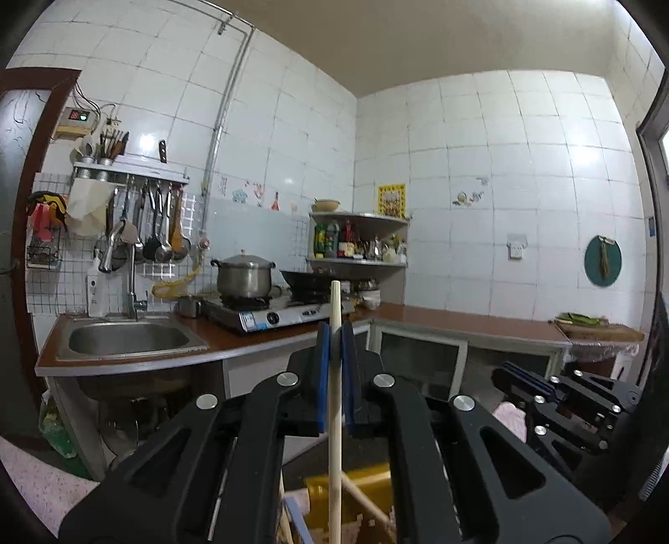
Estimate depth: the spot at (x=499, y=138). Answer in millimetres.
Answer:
1438 mm
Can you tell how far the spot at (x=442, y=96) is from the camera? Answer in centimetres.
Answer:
168.7 cm
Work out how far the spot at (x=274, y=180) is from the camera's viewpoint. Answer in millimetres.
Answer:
1545 mm
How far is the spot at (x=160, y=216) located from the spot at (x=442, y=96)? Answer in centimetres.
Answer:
219.5 cm
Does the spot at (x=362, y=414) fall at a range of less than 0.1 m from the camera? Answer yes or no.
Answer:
yes
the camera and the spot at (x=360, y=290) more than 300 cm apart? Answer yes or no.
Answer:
no
